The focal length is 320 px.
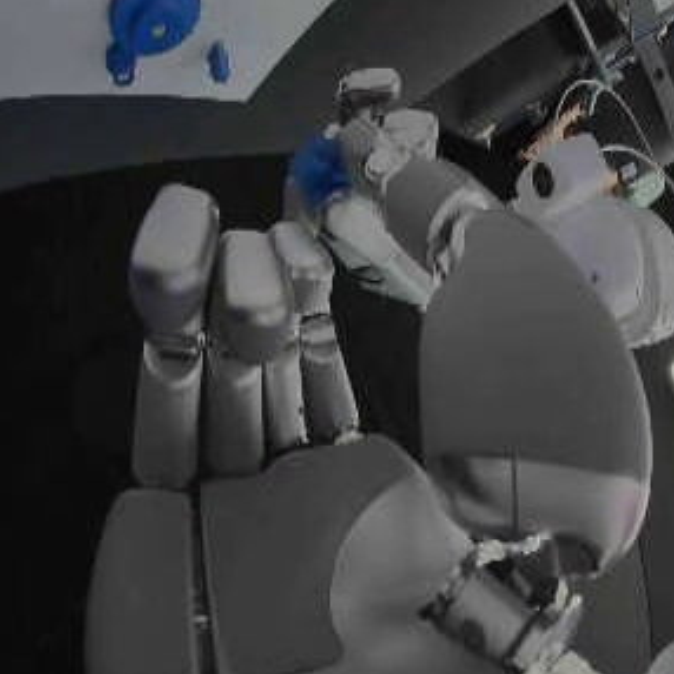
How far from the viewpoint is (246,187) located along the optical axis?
2.693 feet

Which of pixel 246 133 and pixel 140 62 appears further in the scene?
pixel 246 133

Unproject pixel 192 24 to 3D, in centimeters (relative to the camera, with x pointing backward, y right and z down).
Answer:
(-15.4, -10.1, -15.8)

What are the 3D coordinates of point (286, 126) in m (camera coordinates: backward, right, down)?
(-0.428, -0.080, -0.250)

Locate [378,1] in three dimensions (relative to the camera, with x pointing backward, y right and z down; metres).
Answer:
(-0.243, 0.038, -0.270)

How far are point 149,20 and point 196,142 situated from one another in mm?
226

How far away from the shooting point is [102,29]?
0.425 ft

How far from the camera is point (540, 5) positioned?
342mm

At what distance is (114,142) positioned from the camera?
0.249 metres

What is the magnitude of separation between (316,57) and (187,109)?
153 millimetres

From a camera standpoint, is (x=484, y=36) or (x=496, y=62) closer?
(x=484, y=36)

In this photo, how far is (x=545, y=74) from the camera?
2.982 ft

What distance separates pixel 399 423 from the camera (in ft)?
3.801

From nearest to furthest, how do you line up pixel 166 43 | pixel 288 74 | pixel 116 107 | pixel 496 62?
pixel 166 43 → pixel 116 107 → pixel 288 74 → pixel 496 62

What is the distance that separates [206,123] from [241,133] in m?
0.074

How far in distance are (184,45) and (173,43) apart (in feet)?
0.125

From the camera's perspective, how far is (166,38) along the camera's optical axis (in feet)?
0.488

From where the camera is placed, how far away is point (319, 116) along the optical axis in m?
0.453

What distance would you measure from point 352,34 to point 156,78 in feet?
0.699

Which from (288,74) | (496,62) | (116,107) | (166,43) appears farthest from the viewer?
(496,62)

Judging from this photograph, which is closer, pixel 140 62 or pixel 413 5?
pixel 140 62

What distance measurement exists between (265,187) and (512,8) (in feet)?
2.408

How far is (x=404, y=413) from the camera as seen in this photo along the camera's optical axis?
120.1 cm
